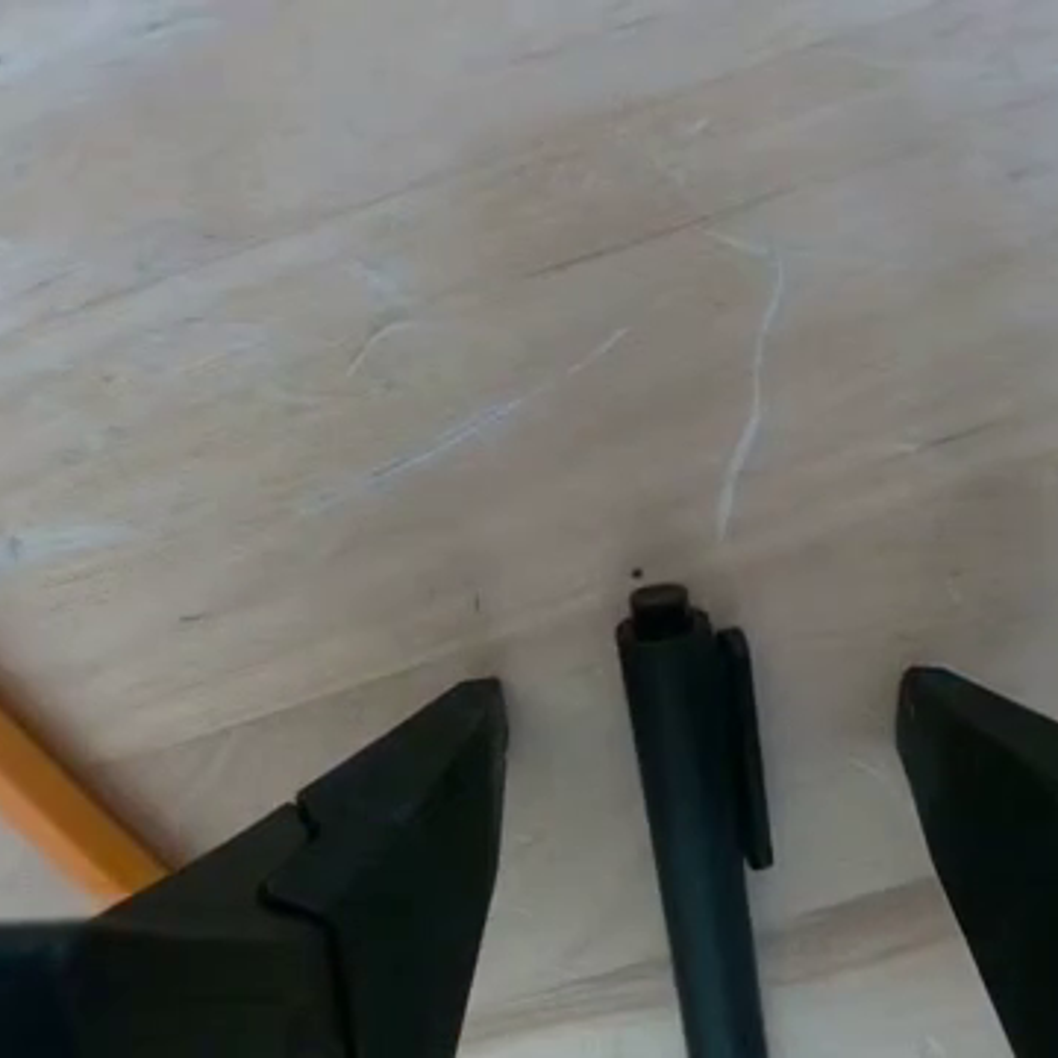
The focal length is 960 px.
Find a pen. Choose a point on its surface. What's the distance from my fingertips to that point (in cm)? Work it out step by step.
Where the fingertips would meet: pixel (698, 705), depth ≈ 11.0 cm
Pen: pixel (689, 824), depth ≈ 9.8 cm
Forward = object depth − fingertip depth = 9.8 − 11.0 = -1.2 cm
Right of the fingertips ≈ -0.2 cm
Down from the fingertips ≈ 1.0 cm
Total distance = √(forward² + right² + down²) = √((-1.2)² + (-0.2)² + 1.0²) = 1.6 cm
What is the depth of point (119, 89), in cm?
8.0
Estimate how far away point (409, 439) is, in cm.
9.0
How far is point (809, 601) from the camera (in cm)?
9.6
